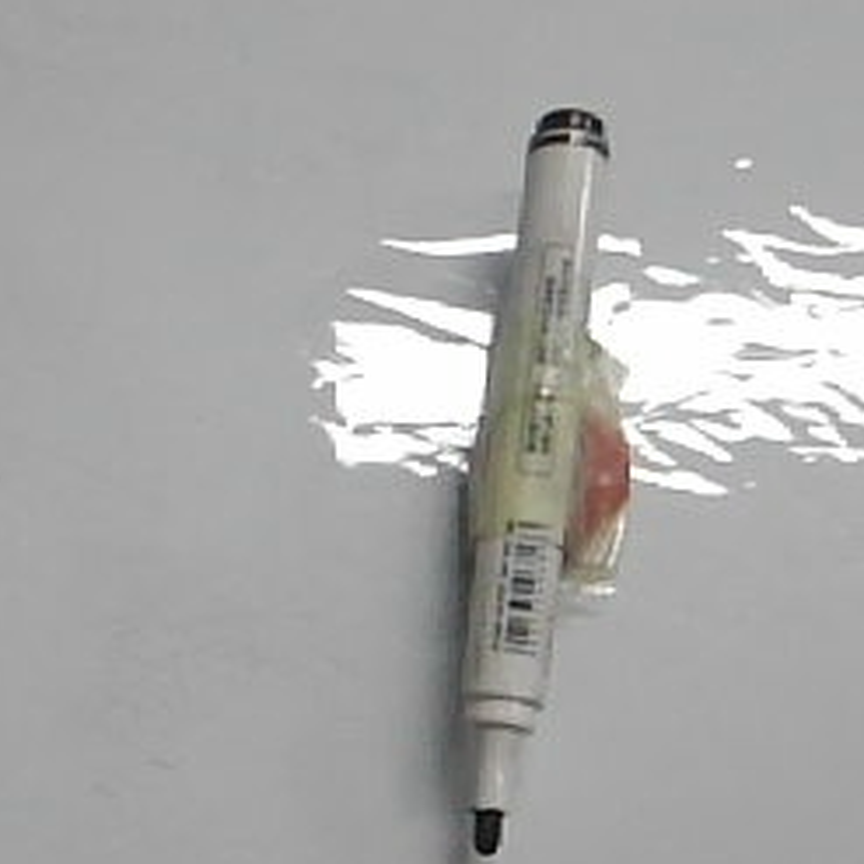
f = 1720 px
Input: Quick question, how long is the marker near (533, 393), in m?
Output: 0.135
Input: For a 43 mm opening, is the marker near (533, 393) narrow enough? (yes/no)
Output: yes
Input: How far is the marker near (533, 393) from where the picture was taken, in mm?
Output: 310
